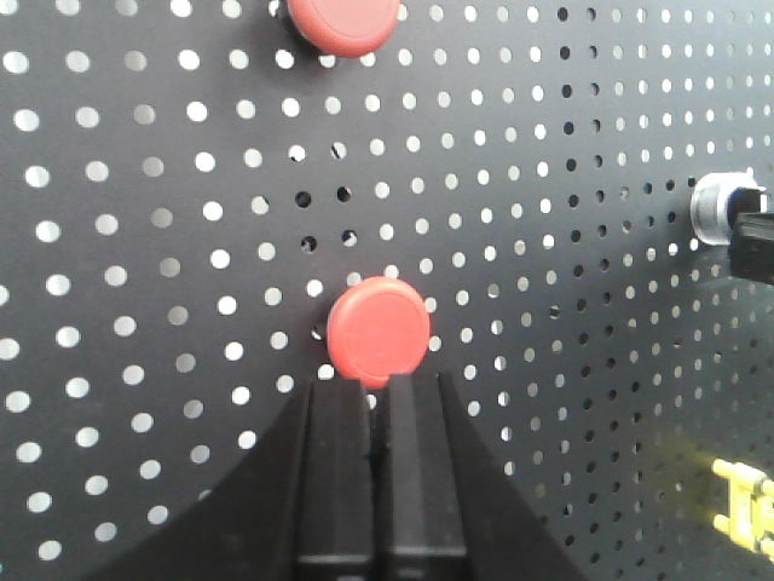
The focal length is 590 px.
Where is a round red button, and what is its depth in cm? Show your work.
Location: (377, 329)
Edge pixels: (329, 354), (425, 307)
Size in the image = sqrt((425 - 329)^2 + (354 - 307)^2) = 107 px
True size: about 3.8 cm
Depth = focal length * true size / size in the image = 590 * 3.8 / 107 = 21.0 cm
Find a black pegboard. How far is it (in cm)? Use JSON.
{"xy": [157, 219], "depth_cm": 19.0}
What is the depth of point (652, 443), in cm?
30.2
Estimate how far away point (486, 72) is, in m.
0.242
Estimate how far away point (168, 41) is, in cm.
18.9
